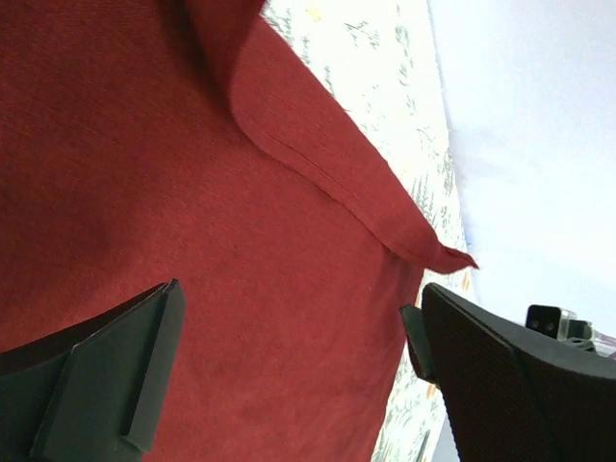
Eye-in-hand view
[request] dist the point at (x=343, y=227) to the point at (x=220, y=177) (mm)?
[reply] approx 131 millimetres
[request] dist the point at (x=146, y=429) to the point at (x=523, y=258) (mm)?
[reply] approx 686 millimetres
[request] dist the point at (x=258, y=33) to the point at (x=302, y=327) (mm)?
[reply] approx 185 millimetres
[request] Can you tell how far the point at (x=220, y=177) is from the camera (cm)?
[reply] Around 19.2 centimetres.
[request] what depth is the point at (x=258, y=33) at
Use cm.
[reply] Maybe 18.2 centimetres.
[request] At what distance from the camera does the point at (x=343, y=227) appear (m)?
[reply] Its depth is about 0.303 metres.
